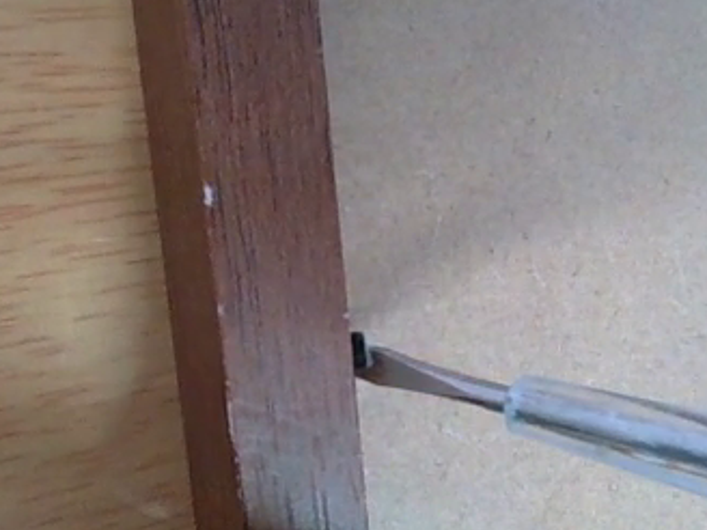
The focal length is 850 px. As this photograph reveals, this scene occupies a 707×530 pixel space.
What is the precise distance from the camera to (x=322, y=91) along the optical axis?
0.297 ft

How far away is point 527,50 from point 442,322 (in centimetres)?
3.8

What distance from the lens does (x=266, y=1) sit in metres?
0.09

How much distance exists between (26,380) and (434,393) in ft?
0.16

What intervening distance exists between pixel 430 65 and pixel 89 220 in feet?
0.15

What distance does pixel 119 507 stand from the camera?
0.302ft

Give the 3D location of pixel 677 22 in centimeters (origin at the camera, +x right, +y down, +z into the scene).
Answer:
(4.8, -3.6, 13.1)

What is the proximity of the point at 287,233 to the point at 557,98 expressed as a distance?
0.05 metres

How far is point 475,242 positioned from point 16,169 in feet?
0.19

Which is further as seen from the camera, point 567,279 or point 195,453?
point 567,279

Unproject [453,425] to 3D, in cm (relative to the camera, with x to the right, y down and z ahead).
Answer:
(1.3, 2.1, 11.2)

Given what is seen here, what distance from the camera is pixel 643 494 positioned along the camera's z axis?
0.430ft

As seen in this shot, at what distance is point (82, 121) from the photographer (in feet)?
0.29

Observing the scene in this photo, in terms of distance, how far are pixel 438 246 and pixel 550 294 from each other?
2.0cm

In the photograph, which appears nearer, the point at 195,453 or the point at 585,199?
the point at 195,453

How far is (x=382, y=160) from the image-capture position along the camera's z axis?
10.6cm

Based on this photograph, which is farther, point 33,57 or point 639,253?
point 639,253

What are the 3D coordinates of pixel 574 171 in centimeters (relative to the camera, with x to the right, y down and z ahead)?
(3.1, -1.3, 12.1)

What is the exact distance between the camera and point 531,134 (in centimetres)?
11.7

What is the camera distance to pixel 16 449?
86mm

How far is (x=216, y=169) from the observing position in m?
0.08
